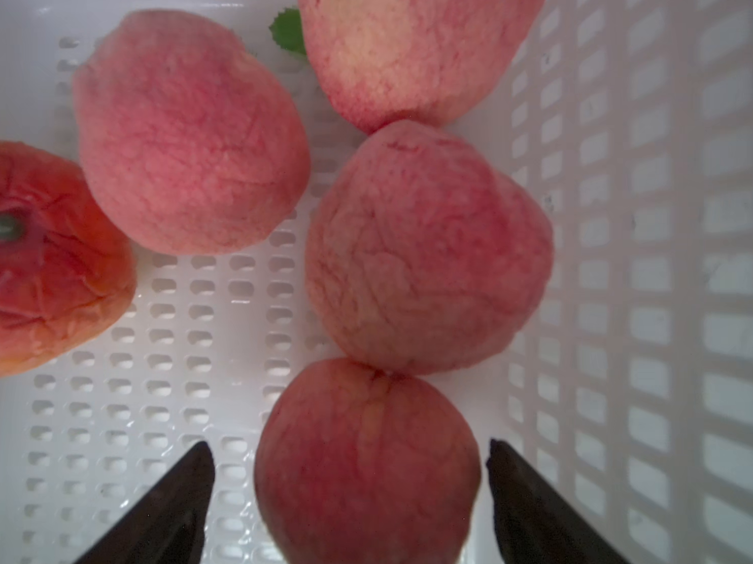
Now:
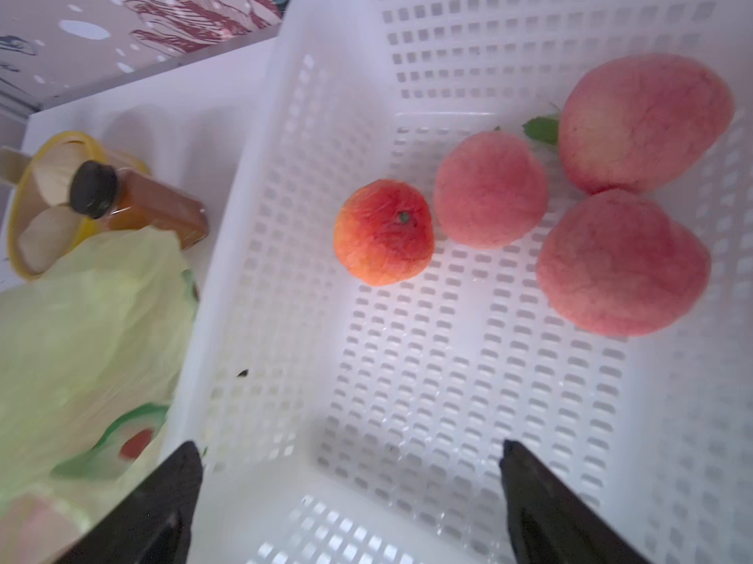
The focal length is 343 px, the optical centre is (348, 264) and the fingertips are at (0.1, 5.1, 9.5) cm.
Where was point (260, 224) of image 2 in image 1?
out of view
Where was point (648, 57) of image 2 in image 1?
out of view
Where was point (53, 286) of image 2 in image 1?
out of view
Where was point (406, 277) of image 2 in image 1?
[74, 340]
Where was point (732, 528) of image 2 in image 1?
out of view
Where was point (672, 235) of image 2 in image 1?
[502, 206]
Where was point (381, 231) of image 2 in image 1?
out of view
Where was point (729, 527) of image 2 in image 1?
out of view
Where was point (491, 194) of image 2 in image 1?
[156, 151]
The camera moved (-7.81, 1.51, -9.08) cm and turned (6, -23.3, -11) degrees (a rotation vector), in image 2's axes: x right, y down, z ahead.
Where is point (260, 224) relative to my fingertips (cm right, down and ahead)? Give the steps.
Same point in image 1: out of view, so can't triangulate
Depth by eye ≈ 20.5 cm
Right of the camera ≈ -5.3 cm
Down from the camera ≈ -2.2 cm
From the fingertips = (right, down, depth) - fingertips = (-5.3, -2.2, 20.5) - (0.1, 5.1, 9.5) = (-5.4, -7.3, 11.0) cm
Between the fingers? no
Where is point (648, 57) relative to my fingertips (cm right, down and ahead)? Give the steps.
Same point in image 1: out of view, so can't triangulate
Depth by eye ≈ 16.1 cm
Right of the camera ≈ 14.1 cm
Down from the camera ≈ -9.1 cm
From the fingertips = (right, down, depth) - fingertips = (14.1, -9.1, 16.1) - (0.1, 5.1, 9.5) = (14.0, -14.2, 6.6) cm
Between the fingers? no
